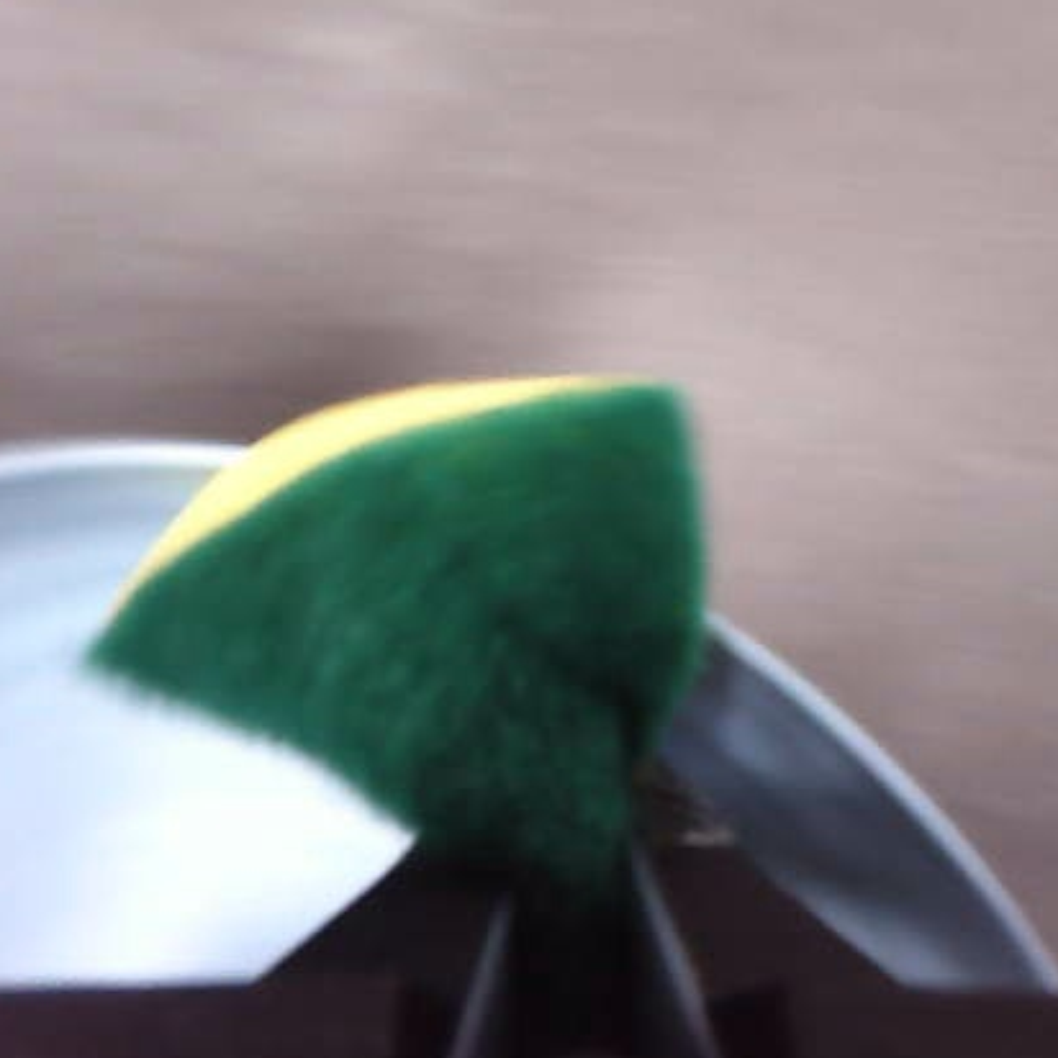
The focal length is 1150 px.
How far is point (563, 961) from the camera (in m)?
0.104
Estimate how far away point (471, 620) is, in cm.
9.9
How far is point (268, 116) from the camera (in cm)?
37.6
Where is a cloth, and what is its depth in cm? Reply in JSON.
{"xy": [460, 622], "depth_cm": 9.9}
